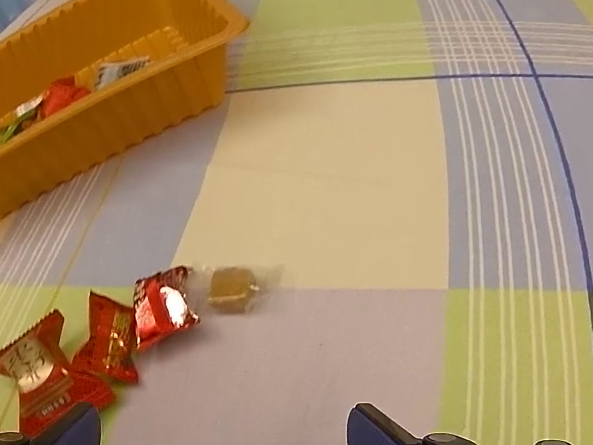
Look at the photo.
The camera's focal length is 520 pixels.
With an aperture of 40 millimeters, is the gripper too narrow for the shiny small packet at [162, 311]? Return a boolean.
False
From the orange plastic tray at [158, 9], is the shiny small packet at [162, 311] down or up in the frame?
down
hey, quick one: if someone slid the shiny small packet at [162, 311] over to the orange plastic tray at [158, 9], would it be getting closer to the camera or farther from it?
farther
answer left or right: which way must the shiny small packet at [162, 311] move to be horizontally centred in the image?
right
